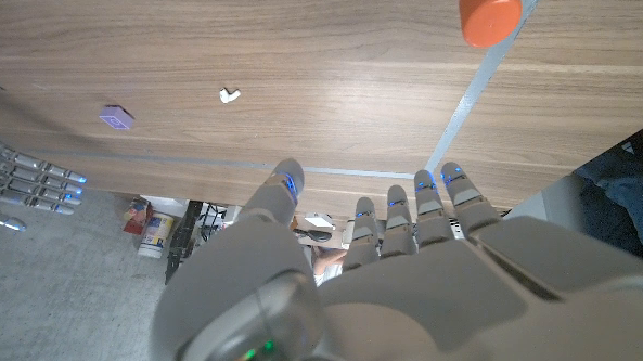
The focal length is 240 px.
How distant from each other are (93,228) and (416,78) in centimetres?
137.3

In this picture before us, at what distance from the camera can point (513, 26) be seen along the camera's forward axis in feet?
0.430

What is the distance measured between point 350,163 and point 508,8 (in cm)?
35.5

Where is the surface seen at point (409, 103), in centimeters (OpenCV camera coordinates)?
(11.7, -9.3, 32.4)

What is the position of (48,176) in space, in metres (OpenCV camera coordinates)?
(-0.523, -0.006, 0.467)

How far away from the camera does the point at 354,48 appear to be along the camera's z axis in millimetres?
270

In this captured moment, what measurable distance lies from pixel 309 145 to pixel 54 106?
0.477 metres

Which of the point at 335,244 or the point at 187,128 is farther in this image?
the point at 335,244

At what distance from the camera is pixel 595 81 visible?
260mm

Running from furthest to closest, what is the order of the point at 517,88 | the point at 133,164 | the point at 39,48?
the point at 133,164
the point at 39,48
the point at 517,88

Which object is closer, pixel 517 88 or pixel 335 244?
pixel 517 88

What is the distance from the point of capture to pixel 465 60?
0.262 m

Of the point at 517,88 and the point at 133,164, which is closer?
the point at 517,88

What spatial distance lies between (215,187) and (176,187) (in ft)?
0.489

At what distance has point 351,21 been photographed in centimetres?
24.7

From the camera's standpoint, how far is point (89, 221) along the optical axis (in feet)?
3.382

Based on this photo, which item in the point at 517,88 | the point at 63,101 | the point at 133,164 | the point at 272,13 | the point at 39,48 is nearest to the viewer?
the point at 272,13

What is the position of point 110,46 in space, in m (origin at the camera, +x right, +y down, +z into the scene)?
(-0.269, -0.156, 0.319)

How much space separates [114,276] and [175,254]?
39.4 cm

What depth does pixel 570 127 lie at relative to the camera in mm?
315

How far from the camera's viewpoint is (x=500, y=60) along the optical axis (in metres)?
0.256

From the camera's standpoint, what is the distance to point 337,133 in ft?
1.313

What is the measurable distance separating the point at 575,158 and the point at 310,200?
0.525 m
